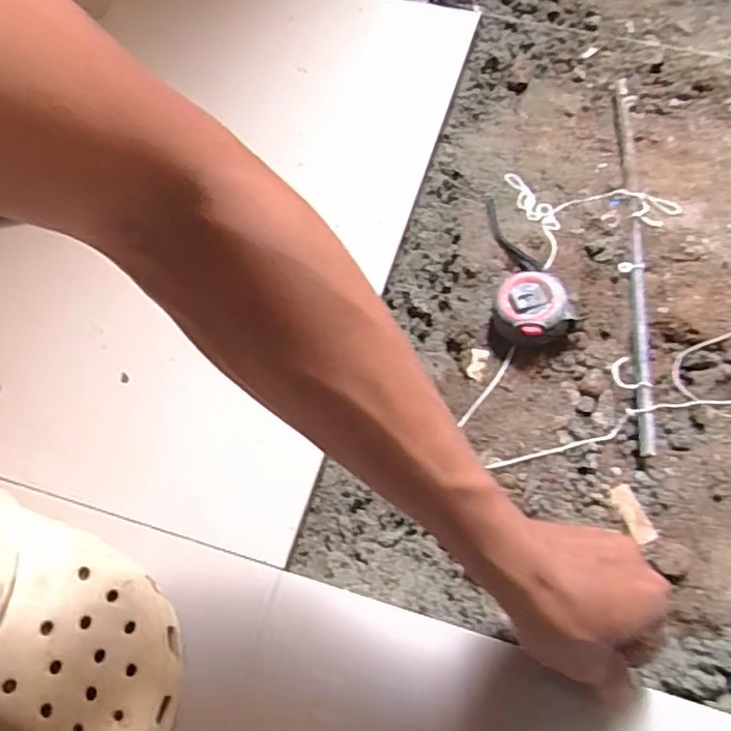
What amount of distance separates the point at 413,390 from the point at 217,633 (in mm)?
246

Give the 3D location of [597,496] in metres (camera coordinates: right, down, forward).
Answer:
(0.175, 0.099, 0.487)

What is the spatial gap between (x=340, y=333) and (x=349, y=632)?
24.7 centimetres

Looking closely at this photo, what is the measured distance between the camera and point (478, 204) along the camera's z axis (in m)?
0.615

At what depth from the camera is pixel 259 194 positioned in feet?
0.801

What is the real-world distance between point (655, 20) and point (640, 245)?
1.072 ft

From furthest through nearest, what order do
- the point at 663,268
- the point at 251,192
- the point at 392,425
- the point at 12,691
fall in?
the point at 663,268 → the point at 12,691 → the point at 392,425 → the point at 251,192

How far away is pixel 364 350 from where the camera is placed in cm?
27.0

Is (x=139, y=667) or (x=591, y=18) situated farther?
(x=591, y=18)

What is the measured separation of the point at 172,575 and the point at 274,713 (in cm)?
11.0

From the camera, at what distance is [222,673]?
413 millimetres

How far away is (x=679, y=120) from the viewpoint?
649 mm

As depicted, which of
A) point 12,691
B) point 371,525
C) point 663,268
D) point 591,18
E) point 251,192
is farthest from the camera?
point 591,18

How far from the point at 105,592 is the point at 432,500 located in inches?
9.12

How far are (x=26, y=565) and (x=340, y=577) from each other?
196mm

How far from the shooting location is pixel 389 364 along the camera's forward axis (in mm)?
276

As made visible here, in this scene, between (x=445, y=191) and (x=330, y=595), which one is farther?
(x=445, y=191)

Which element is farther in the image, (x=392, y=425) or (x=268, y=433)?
(x=268, y=433)

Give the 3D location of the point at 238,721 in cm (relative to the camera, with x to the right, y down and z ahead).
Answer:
(-7.9, 22.1, 40.3)

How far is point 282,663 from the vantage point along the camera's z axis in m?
0.419

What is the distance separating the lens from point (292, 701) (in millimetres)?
410

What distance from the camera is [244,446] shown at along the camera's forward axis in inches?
18.85

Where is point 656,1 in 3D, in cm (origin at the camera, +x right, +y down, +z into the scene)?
(33.5, -41.8, 74.3)
